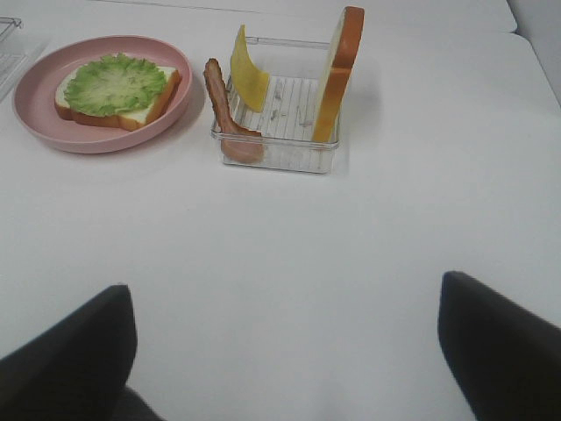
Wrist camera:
What's the approach distance from the fingertips to the bread at (344,47)?
A: 0.64 metres
B: 0.17 metres
C: 0.33 metres
D: 1.24 metres
C

Estimate the left/right move needed to align the gripper with the bread at (344,47).
A: left: 0.07 metres
B: right: 0.07 metres
B

To point my fingers straight at the bread at (344,47), up or down in my image?
A: up
B: down
A

